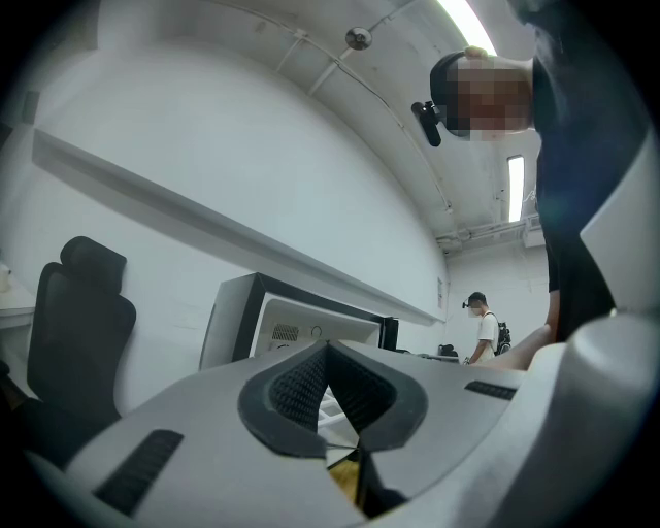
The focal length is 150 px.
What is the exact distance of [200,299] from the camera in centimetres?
60.8

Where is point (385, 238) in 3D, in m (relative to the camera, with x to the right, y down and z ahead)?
(0.560, -0.249, 1.473)

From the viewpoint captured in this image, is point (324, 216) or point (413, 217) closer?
point (324, 216)

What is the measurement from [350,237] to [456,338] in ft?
11.58

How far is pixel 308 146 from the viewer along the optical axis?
3.306ft

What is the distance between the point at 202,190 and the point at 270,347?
2.364 ft

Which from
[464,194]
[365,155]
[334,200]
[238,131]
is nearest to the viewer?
[238,131]

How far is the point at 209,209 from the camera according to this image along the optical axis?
583 mm

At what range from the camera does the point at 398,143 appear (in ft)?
4.94

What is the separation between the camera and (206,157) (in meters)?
0.56

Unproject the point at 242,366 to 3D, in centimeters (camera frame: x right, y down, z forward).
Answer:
(-4.5, 5.5, 6.8)

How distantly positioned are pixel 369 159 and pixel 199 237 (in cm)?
181.8

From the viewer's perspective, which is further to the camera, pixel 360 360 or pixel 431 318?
pixel 431 318

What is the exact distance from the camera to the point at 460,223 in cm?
258.1

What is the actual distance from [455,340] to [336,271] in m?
3.54

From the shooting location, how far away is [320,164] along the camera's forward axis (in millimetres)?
1055

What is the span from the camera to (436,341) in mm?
2541

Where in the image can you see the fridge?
(299,320)
